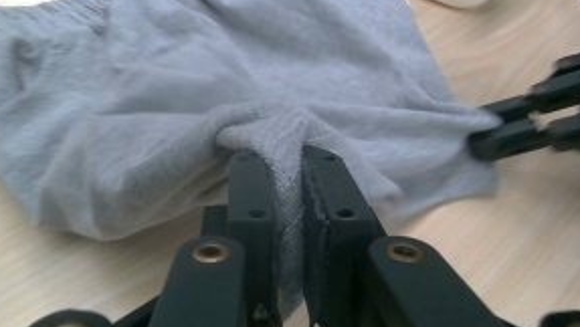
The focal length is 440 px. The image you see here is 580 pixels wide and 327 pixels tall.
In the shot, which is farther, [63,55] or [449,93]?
[449,93]

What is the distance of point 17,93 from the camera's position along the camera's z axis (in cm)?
23.7

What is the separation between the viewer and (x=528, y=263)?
28.7 cm

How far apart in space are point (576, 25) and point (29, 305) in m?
0.517

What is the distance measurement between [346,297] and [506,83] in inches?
13.95

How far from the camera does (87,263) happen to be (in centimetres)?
22.4

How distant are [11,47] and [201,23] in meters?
0.122

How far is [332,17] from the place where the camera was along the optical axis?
0.310 meters

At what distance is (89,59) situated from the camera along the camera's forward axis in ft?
0.886

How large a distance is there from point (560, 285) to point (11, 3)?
16.80 inches

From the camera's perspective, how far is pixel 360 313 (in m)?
0.080

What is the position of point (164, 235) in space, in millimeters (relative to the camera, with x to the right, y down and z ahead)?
(-71, 41, 242)

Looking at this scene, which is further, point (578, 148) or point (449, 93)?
point (449, 93)

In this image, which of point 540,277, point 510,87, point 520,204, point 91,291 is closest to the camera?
point 91,291

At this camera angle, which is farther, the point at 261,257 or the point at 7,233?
the point at 7,233

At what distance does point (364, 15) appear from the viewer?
1.079ft

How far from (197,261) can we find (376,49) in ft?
0.870

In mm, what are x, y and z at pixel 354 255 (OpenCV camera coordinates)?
(11, 16, 80)

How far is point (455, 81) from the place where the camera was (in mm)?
369

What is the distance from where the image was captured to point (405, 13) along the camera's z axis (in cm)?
35.5

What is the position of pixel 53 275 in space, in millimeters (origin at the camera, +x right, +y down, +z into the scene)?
(-123, 59, 216)

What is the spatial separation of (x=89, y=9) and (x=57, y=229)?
0.176 metres

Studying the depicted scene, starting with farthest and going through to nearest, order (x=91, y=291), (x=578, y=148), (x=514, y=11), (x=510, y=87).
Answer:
(x=514, y=11), (x=510, y=87), (x=578, y=148), (x=91, y=291)
